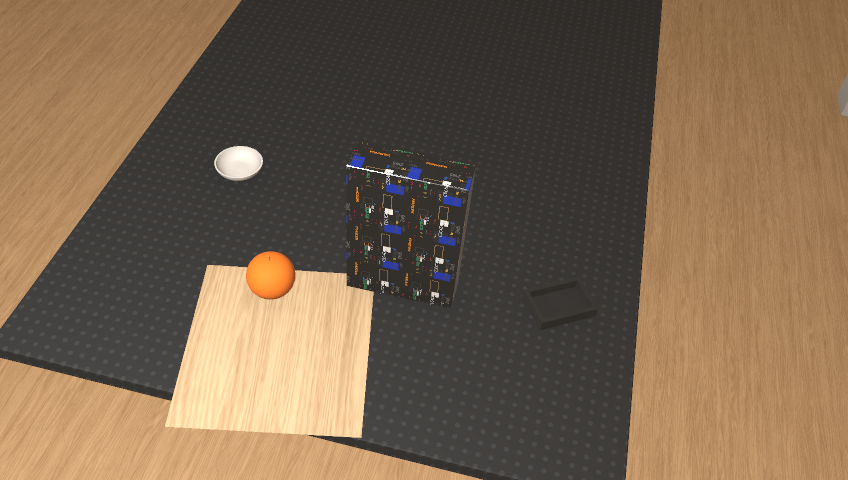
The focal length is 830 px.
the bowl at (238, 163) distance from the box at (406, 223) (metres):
0.47
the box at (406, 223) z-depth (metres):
1.26
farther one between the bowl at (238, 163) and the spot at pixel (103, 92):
spot at pixel (103, 92)
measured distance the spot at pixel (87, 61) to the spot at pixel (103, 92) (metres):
0.19
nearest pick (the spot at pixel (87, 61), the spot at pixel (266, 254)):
spot at pixel (266, 254)
